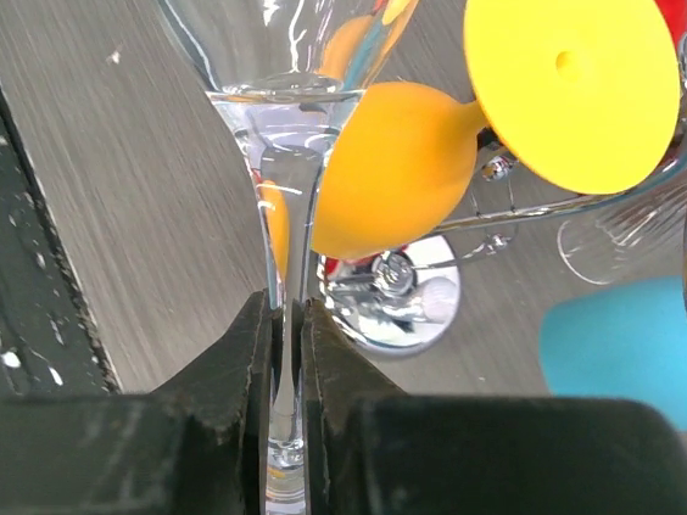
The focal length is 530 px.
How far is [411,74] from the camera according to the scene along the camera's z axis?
0.569 m

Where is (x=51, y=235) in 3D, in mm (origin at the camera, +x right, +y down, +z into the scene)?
(-236, -18, 406)

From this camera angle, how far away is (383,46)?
3.86 inches

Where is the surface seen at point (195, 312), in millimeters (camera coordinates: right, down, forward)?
(-123, 45, 428)

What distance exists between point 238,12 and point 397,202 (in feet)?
0.466

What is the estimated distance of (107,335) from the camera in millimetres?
400

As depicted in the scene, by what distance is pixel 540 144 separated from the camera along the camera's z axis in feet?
0.468

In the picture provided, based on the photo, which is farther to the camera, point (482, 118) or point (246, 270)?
point (246, 270)

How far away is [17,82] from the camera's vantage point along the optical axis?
1.383 ft

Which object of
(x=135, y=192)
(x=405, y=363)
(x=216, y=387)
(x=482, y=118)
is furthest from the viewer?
(x=405, y=363)

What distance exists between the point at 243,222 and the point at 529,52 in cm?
34.7

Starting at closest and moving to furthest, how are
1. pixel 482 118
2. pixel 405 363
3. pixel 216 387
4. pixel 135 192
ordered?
pixel 216 387 → pixel 482 118 → pixel 135 192 → pixel 405 363

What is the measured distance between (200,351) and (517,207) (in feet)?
1.176

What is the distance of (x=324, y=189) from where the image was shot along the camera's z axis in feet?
0.773

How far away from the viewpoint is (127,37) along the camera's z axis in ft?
1.531

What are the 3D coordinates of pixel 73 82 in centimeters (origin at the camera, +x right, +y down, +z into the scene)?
(-23.7, -15.4, 43.9)

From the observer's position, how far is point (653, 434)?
0.118 ft

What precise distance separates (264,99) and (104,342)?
0.360m

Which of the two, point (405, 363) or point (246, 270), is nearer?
point (246, 270)

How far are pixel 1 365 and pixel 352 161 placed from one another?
0.317m

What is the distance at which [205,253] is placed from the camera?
17.44 inches

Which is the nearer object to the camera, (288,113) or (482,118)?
(288,113)

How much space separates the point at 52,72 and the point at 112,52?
0.055 m
